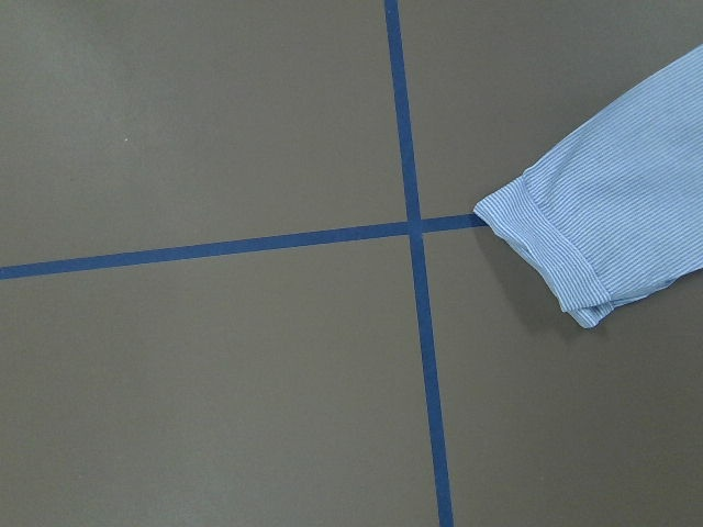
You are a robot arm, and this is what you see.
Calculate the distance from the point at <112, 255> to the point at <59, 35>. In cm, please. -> 18.7 centimetres
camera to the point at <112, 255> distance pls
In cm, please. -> 40.0 centimetres
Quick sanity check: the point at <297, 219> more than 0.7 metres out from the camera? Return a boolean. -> false
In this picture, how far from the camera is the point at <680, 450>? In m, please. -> 0.349 metres
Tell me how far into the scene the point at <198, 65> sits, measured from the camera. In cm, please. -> 40.1 centimetres
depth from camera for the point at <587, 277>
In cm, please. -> 34.3 centimetres
